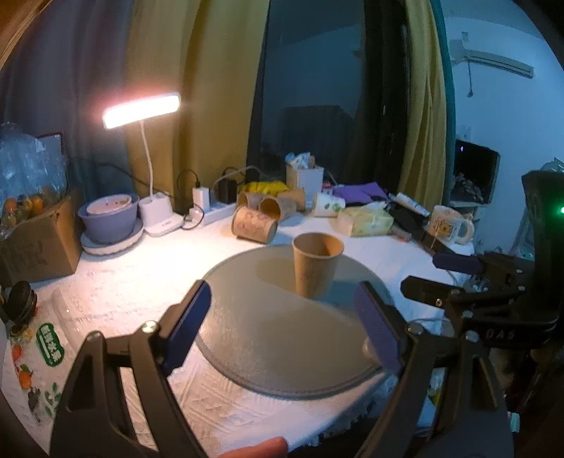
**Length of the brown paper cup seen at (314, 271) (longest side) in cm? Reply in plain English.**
Measured along its longest side, the brown paper cup seen at (314, 271) is about 9.5 centimetres.

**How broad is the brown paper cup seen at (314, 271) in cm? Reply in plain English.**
The physical width of the brown paper cup seen at (314, 271) comes out to 6.0 centimetres.

